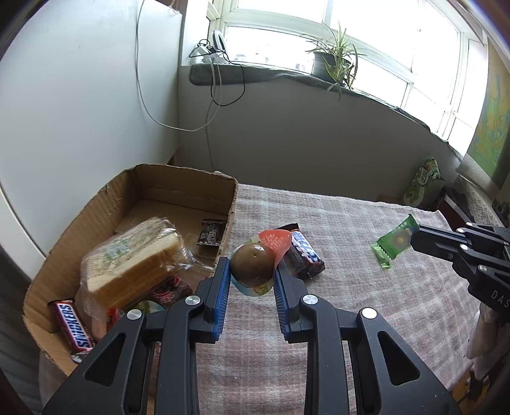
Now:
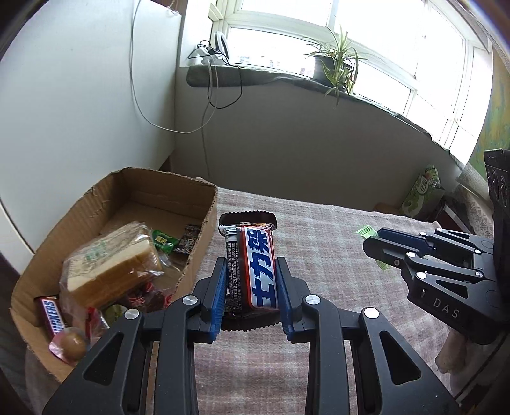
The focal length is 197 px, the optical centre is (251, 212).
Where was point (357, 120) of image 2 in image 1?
[358, 115]
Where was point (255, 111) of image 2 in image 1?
[259, 108]
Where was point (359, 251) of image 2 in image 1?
[370, 238]
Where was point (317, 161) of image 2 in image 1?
[320, 155]
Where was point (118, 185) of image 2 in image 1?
[131, 183]
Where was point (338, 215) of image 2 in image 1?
[348, 206]
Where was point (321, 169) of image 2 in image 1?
[324, 163]
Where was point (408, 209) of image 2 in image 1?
[410, 200]
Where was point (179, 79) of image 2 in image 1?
[182, 78]
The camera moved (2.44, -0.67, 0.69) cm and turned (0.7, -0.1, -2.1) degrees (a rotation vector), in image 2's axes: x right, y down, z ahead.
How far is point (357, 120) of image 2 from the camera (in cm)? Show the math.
Match in image 1: (358, 115)
Lens distortion: too large to triangulate
Estimated depth: about 58.5 cm
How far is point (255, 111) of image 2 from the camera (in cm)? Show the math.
Match in image 1: (259, 108)
Lens distortion: too large to triangulate
Estimated depth: about 59.0 cm
